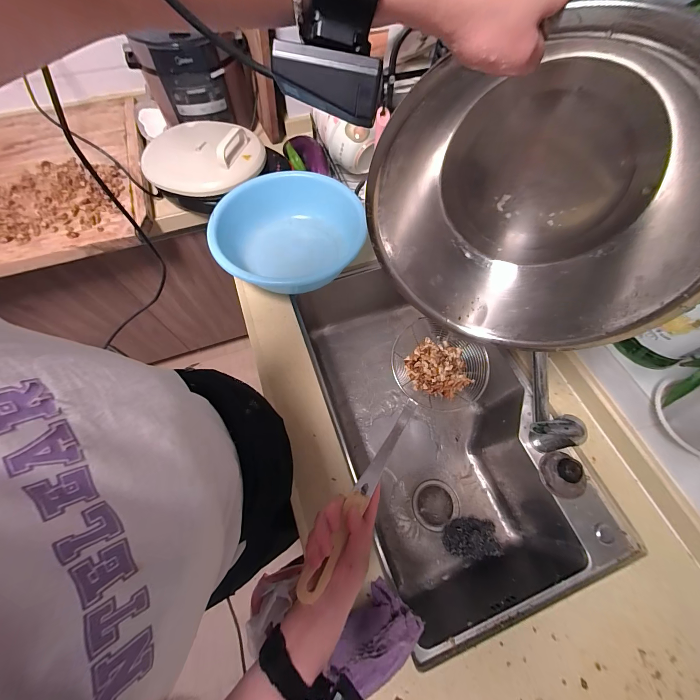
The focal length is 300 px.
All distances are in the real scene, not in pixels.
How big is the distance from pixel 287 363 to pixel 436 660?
0.532 metres

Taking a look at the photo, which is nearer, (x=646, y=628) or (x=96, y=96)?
(x=646, y=628)

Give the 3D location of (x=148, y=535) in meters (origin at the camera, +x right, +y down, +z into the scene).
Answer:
(-0.124, 0.114, 0.187)

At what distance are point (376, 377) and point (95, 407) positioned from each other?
72.7 cm

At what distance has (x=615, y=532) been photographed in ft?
1.747

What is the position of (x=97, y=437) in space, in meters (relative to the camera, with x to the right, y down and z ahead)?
(-0.148, 0.052, 0.178)

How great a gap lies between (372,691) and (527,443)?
46.6 centimetres

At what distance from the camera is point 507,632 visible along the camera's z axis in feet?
1.471

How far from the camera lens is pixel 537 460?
1.907ft

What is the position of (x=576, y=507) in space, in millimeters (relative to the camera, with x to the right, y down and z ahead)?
(411, 285, 550)

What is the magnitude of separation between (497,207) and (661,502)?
58.6cm

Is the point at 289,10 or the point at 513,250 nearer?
the point at 289,10

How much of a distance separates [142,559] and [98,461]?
0.063 metres

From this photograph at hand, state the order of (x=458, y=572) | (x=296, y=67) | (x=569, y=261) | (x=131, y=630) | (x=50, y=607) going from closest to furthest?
(x=50, y=607)
(x=131, y=630)
(x=296, y=67)
(x=569, y=261)
(x=458, y=572)

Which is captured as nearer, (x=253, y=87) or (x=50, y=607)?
(x=50, y=607)

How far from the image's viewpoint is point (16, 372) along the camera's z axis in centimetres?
15.8

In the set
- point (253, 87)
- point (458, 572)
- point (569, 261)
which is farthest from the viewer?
point (253, 87)

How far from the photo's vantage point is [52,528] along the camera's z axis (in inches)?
5.92

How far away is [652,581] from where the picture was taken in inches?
18.86

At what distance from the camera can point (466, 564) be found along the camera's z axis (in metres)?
0.667

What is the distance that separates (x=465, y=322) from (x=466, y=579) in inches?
22.02

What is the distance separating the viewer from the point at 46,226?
75.8cm

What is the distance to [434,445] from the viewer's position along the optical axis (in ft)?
2.614
